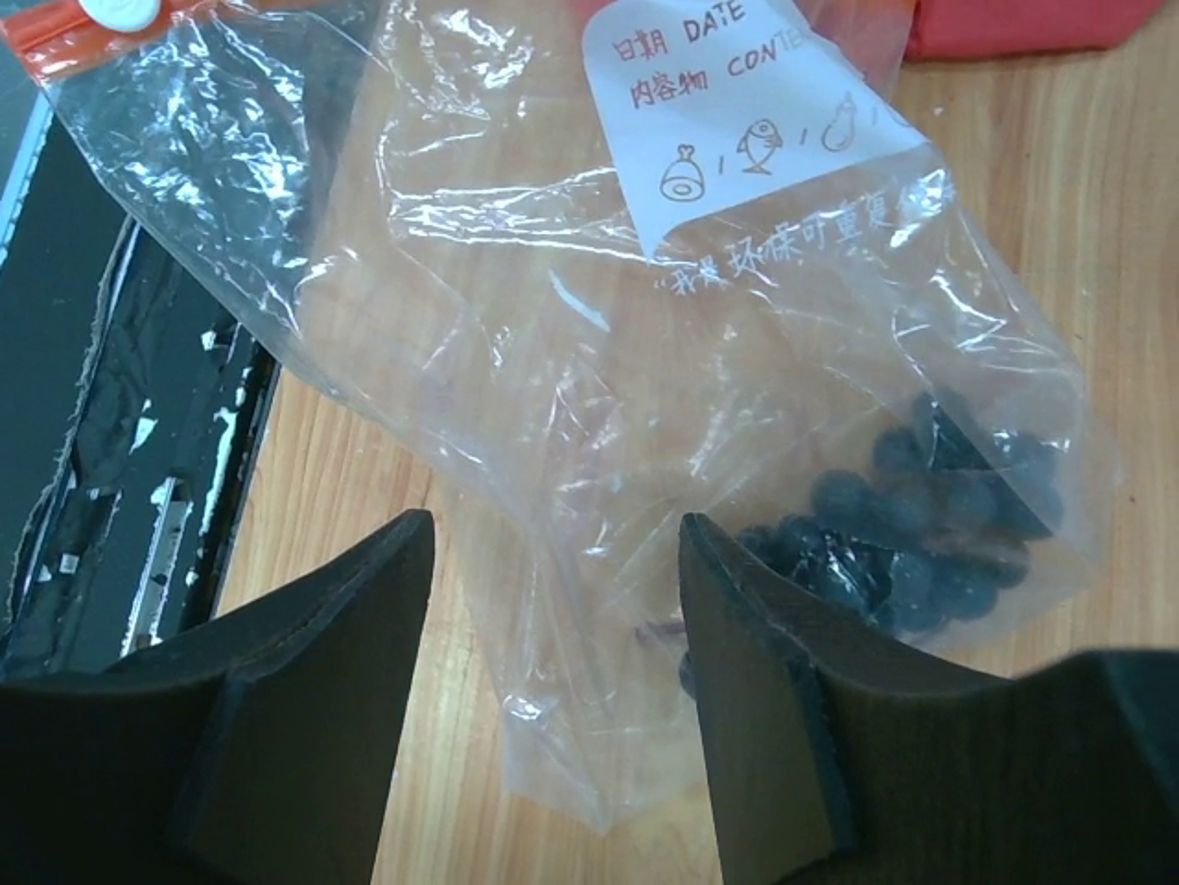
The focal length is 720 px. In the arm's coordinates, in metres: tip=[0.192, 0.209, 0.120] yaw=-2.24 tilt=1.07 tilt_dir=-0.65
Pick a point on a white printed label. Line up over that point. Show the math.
White printed label: at (730, 106)
Spot straight below the gripper: (580, 555)
Error right in the image: about 0.040 m
Error up in the image: about 0.093 m
Image right, in the arm's axes = (cos(yaw), sin(yaw)) = (cos(-2.24), sin(-2.24)) = (-0.620, -0.784)
Image up, in the arm's axes = (-sin(yaw), cos(yaw)) = (0.784, -0.620)
Move = error right * image right + error up * image up = 0.040 * (-0.620, -0.784) + 0.093 * (0.784, -0.620) = (0.048, -0.089) m
New position = tip + move = (0.192, 0.209) + (0.048, -0.089) = (0.240, 0.120) m
Length of the move = sqrt(0.048^2 + (-0.089)^2) = 0.101 m
Lined up to begin with (within 0.02 m)? 0.101 >= 0.02, so no
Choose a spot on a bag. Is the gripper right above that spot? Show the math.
Bag: at (682, 259)
Spot straight below the gripper: (580, 555)
Error right in the image: about 0.040 m
Error up in the image: about 0.111 m
Image right, in the arm's axes = (cos(yaw), sin(yaw)) = (cos(-2.24), sin(-2.24)) = (-0.620, -0.784)
Image up, in the arm's axes = (-sin(yaw), cos(yaw)) = (0.784, -0.620)
Move = error right * image right + error up * image up = 0.040 * (-0.620, -0.784) + 0.111 * (0.784, -0.620) = (0.062, -0.100) m
New position = tip + move = (0.192, 0.209) + (0.062, -0.100) = (0.254, 0.109) m
Length of the move = sqrt(0.062^2 + (-0.100)^2) = 0.118 m
Lined up (within 0.02 m)? 0.118 >= 0.02, so no
